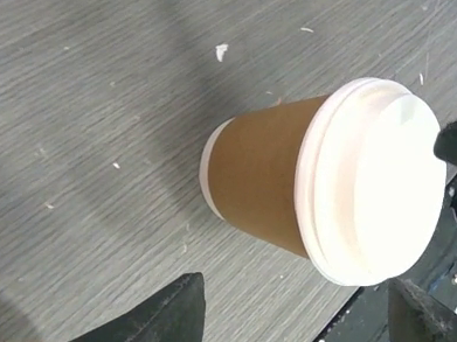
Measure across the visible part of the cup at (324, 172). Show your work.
Actual span ≈ 8.1 cm
Opposite edges: (303, 101), (359, 285)
Span in pixels = √((359 − 303)² + (285 − 101)²) = 192 px
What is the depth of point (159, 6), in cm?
23.8
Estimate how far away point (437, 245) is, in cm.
43.5
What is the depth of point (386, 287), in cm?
39.3
